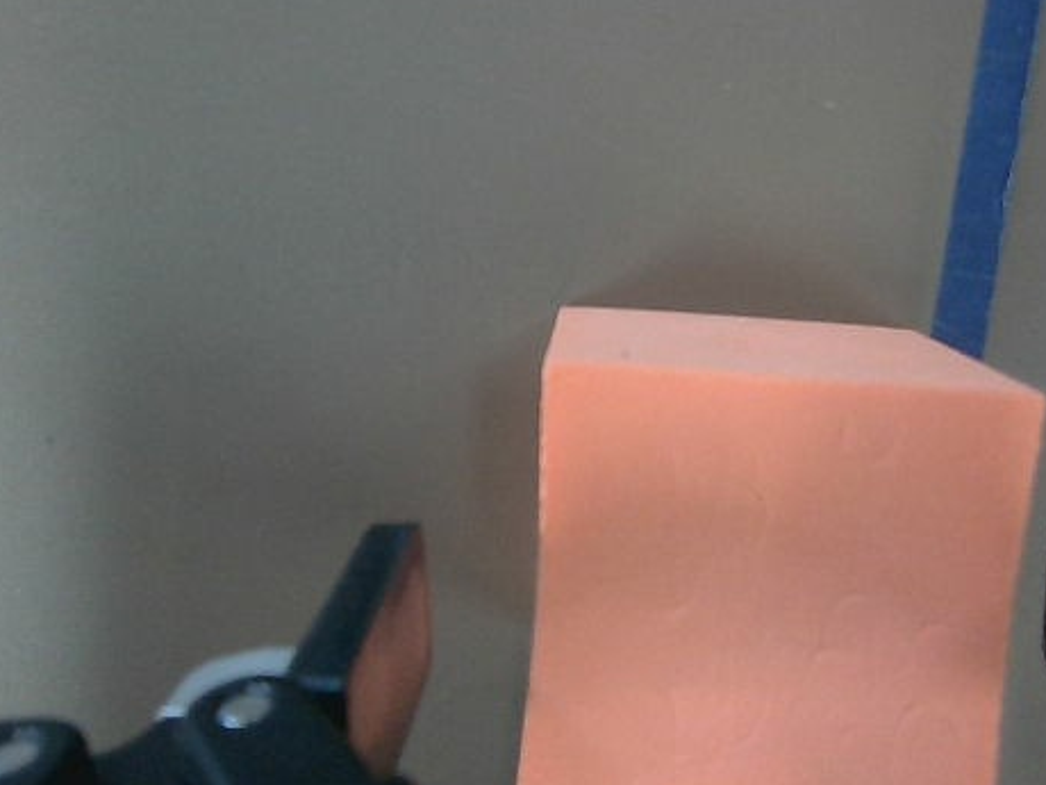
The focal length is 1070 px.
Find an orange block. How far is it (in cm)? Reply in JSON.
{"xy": [787, 503], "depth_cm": 12.9}
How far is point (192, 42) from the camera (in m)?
0.18
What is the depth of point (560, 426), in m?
0.13
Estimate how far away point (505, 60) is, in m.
0.18
